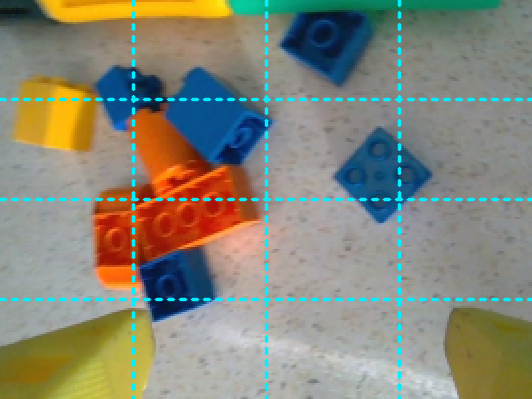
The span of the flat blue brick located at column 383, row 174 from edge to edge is 31 mm.
